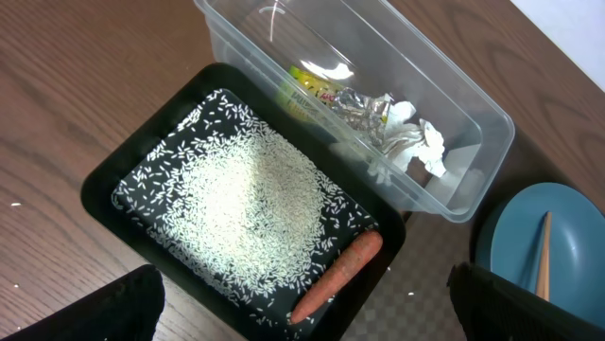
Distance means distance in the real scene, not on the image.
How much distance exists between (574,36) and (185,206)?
23.82 inches

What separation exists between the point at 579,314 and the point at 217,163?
0.493 meters

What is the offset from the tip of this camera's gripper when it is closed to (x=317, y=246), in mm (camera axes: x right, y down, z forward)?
(14, 49, 241)

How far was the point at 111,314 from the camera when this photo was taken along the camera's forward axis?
0.071 m

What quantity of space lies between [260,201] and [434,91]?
226 millimetres

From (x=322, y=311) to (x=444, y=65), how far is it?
282mm

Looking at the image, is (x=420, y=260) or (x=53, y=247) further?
(x=420, y=260)

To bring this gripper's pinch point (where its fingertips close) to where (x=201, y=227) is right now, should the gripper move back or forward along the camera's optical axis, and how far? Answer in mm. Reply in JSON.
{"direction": "forward", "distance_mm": 215}

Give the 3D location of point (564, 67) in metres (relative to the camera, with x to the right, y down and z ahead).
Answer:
(0.415, -0.165, 0.485)

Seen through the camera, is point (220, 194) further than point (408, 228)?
No

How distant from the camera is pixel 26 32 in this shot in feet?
0.984

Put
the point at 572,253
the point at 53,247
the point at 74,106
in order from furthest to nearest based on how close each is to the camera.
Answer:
the point at 572,253
the point at 74,106
the point at 53,247

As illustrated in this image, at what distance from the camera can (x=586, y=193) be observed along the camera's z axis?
0.454 metres

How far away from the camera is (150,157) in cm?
30.9

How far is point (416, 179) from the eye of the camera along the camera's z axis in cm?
37.6

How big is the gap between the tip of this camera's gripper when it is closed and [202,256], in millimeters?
240

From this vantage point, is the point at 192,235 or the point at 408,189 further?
the point at 192,235

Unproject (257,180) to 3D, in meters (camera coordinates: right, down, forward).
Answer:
(-0.051, 0.010, 0.331)

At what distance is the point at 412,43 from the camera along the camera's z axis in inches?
12.13

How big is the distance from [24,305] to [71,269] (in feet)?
0.143

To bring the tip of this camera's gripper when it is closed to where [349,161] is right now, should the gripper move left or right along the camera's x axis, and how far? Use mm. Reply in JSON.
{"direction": "right", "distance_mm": 47}

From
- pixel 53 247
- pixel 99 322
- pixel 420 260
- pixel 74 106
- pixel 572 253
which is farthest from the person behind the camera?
pixel 572 253

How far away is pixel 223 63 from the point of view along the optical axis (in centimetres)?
30.9

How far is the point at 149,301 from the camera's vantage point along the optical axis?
0.088 m

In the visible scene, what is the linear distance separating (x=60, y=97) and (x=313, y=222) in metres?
0.284

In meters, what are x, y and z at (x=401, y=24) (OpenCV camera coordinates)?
(0.095, -0.144, 0.299)

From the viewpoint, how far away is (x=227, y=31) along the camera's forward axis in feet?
0.837
